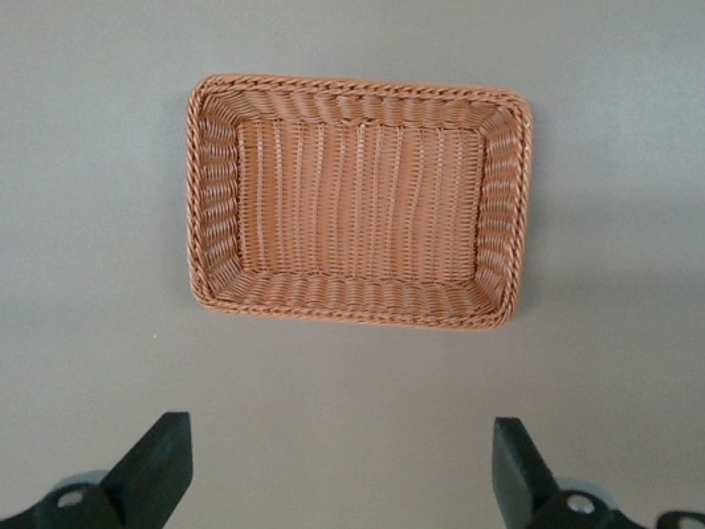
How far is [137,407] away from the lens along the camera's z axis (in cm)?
64.6

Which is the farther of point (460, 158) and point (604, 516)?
point (460, 158)

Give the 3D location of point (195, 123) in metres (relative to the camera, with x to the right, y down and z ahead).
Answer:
(-0.157, -0.141, 0.517)

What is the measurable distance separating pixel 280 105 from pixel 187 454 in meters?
0.45

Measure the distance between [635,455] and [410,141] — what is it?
1.525 feet

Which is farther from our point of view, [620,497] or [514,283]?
[620,497]

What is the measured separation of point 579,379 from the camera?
0.60 m

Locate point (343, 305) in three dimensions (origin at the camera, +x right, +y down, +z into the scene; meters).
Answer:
(-0.009, 0.044, 0.556)

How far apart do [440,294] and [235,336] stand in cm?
24.8

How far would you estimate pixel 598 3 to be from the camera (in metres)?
0.52

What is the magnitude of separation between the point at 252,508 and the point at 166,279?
0.31 metres

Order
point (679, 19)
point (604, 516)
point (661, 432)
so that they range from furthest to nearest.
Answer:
point (661, 432) > point (679, 19) > point (604, 516)

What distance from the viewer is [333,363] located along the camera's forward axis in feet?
2.03

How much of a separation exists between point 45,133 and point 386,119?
1.274ft

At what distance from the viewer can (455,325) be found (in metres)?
0.54

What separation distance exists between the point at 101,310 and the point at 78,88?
10.14 inches

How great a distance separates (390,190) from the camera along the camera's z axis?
57.1 cm

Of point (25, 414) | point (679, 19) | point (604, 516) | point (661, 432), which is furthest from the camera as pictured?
point (25, 414)

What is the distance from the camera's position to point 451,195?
1.860ft

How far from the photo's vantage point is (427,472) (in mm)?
634

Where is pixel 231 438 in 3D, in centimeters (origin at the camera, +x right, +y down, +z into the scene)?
(-14.9, 21.4, 64.4)

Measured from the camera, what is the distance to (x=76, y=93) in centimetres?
58.2

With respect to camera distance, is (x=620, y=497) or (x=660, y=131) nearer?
(x=660, y=131)
